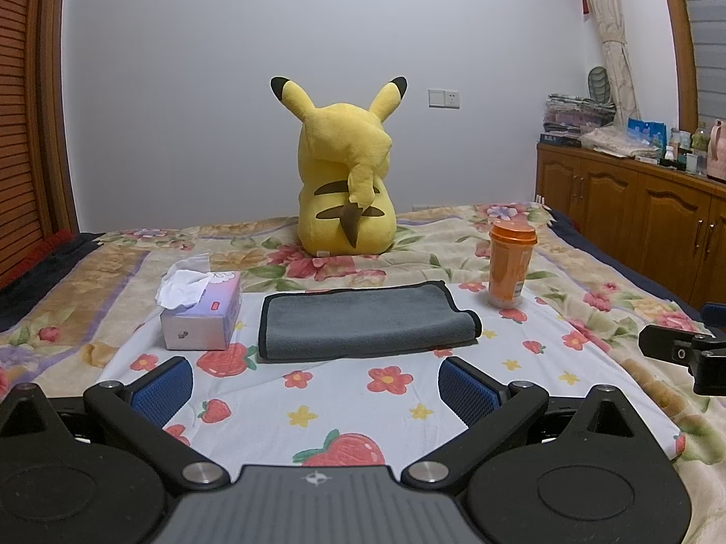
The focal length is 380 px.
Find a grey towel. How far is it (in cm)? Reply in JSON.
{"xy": [410, 318], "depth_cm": 54.0}
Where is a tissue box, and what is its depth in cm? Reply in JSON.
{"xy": [204, 325], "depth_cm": 48.4}
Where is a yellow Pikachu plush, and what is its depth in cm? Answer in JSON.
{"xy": [347, 211], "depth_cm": 81.4}
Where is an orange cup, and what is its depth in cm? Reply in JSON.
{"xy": [513, 239], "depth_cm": 53.6}
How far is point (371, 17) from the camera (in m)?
1.546
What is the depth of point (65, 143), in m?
1.581
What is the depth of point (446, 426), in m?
0.352
